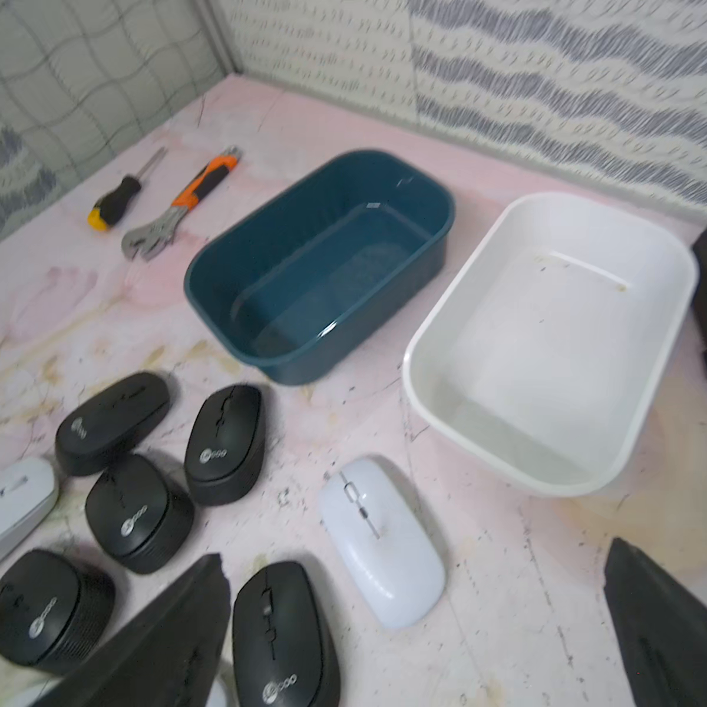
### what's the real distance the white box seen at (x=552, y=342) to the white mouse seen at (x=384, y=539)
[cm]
It's about 21 centimeters.

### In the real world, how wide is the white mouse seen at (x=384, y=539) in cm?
6 centimeters or so.

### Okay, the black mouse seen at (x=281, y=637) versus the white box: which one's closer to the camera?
I'd say the black mouse.

